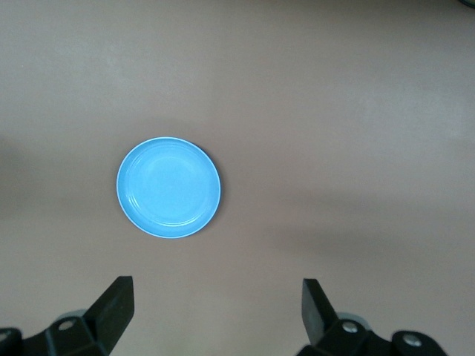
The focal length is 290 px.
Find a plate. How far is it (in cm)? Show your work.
Pixel: (168, 185)
Edge pixels: (116, 188), (220, 188)
Size in pixels = 220 - 116 = 104 px
True size ≈ 19.8 cm
Distance = focal length * true size / size in pixels = 290 * 19.8 / 104 = 55.2 cm
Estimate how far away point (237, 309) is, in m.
0.612
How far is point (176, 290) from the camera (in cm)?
60.4
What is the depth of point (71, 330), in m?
0.103
